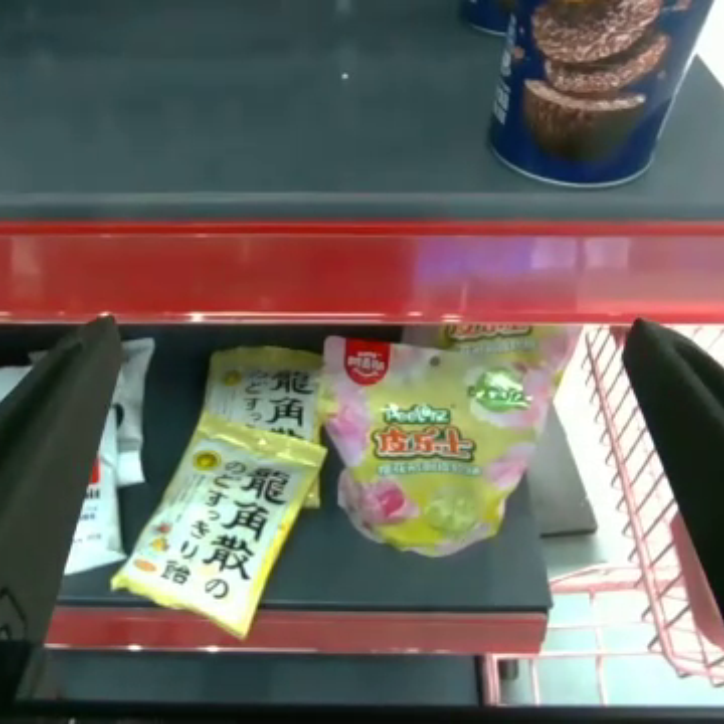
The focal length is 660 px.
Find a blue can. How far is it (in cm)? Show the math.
Position in the image: (594, 81)
Edge pixels: (501, 66), (675, 100)
Span in the image = √((675 - 501)² + (100 - 66)²) = 177 px
Physical span ≈ 6.0 cm
Distance from the camera = focal length · physical span / span in the image = 660 · 6.0 / 177 = 22.4 cm
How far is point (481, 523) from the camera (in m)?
0.578
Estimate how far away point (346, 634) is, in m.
0.578
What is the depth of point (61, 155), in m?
0.267
